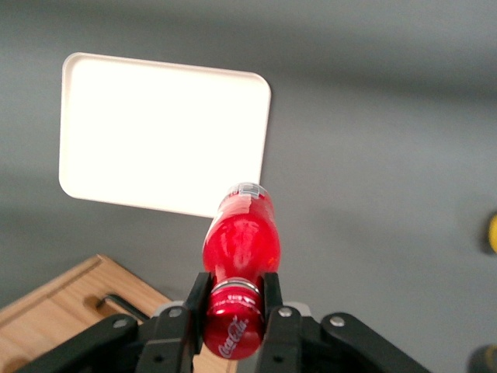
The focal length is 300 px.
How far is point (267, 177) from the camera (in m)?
0.554
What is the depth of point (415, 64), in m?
0.513
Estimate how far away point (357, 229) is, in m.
0.560
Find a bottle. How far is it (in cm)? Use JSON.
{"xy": [242, 250], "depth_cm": 15.4}
